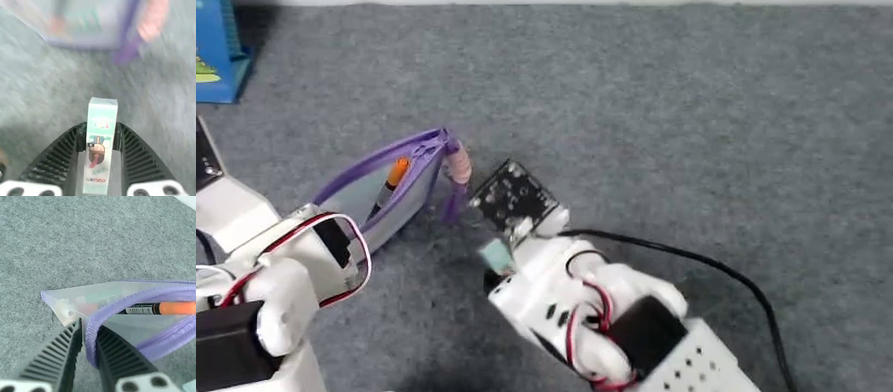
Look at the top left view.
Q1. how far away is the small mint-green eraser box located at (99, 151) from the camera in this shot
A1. I'd estimate 11.8 centimetres.

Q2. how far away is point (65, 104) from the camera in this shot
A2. I'd estimate 26.6 centimetres.

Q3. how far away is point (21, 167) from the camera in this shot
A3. I'd estimate 24.4 centimetres.

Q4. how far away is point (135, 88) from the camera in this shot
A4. I'd estimate 26.7 centimetres.

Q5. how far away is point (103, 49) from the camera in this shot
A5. I'd estimate 28.7 centimetres.

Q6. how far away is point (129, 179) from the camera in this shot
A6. I'd estimate 8.1 centimetres.

